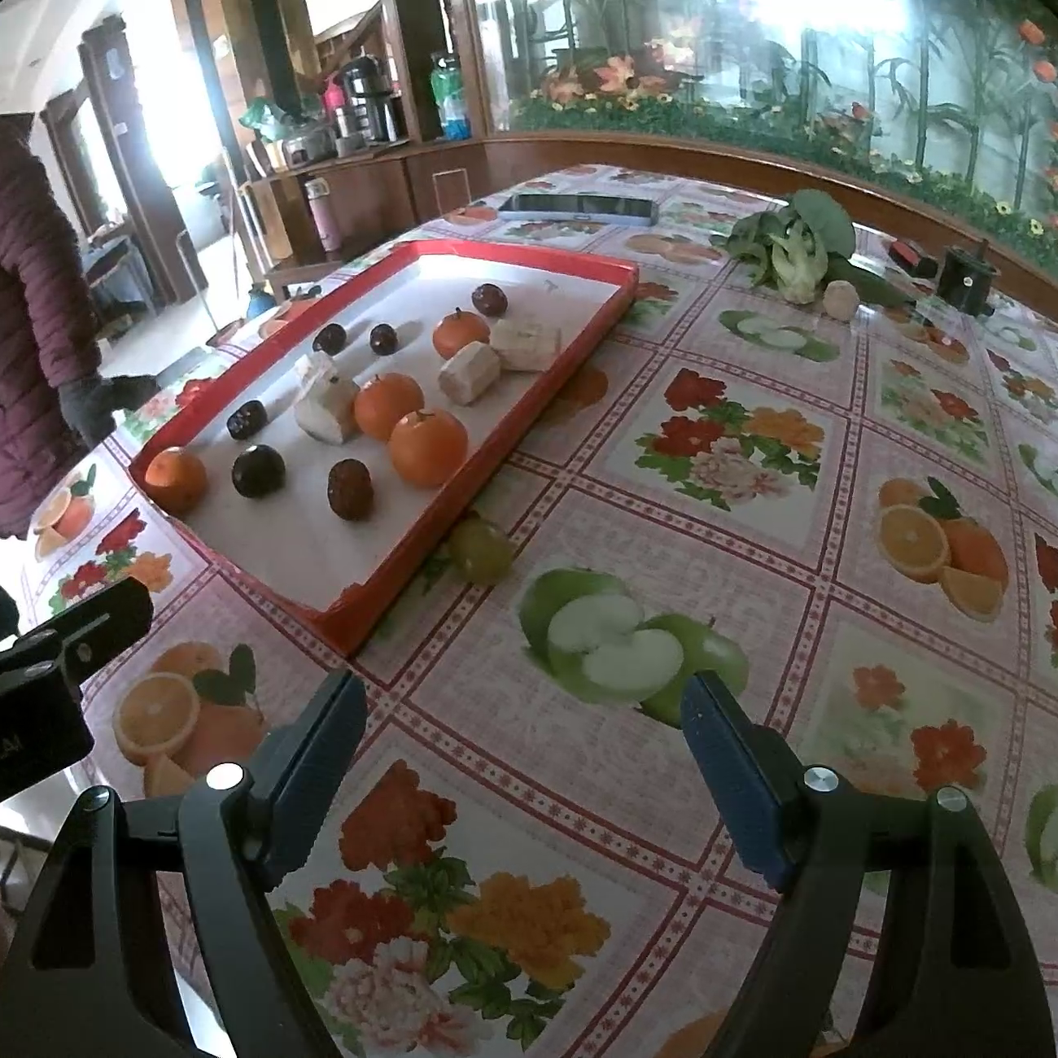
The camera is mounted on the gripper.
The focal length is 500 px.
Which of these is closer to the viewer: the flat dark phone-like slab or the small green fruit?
The closer one is the small green fruit.
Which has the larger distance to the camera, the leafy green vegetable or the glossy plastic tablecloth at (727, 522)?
My answer is the leafy green vegetable.
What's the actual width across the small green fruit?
Best guess: 27 mm.
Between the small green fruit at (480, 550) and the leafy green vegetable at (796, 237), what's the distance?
Just about 372 mm.
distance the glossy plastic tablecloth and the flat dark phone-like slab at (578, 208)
That's roughly 415 mm.
